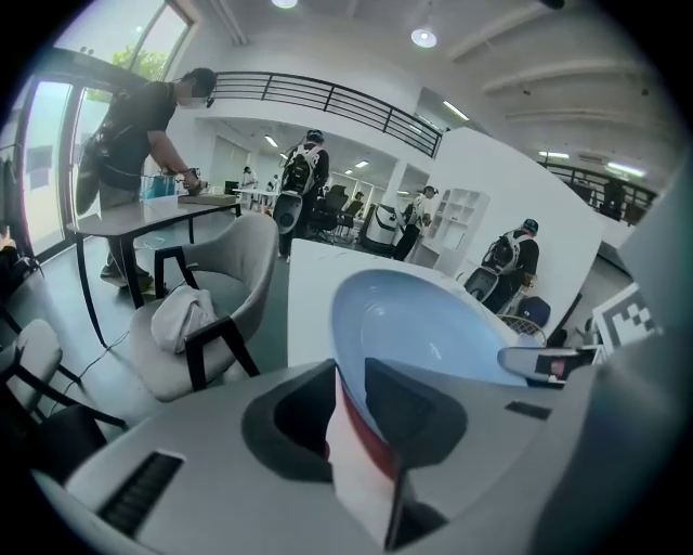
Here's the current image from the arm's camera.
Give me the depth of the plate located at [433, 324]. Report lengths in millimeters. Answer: Roughly 168 mm
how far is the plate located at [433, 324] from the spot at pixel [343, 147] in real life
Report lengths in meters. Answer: Roughly 5.162 m
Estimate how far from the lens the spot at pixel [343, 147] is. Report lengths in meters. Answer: Roughly 3.757 m
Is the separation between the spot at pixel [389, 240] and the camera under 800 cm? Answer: Yep
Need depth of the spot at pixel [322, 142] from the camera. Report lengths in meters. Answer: Roughly 1.450 m
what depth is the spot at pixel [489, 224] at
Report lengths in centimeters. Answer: Roughly 211.2 cm
